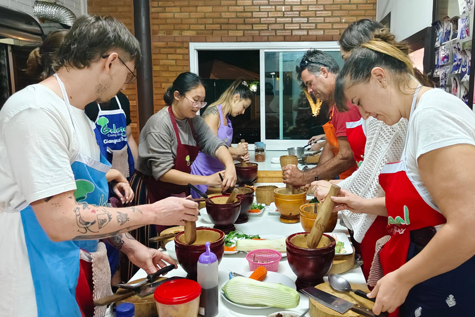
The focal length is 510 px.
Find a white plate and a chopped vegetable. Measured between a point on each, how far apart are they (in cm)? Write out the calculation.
White plate: at (267, 279), depth ≈ 150.0 cm
Chopped vegetable: at (260, 293), depth ≈ 136.8 cm
Difference across the image ≈ 2.7 cm
Depth difference = 150.0 − 136.8 = 13.2 cm
Distance = √(difference across the image² + depth difference²) = √(2.7² + 13.2²) = 13.5 cm
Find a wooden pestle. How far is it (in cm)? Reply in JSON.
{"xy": [322, 218], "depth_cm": 148.1}
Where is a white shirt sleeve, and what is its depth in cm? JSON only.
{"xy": [39, 154], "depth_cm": 122.3}
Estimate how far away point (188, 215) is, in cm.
144.5
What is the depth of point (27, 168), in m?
1.221
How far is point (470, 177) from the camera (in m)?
1.168
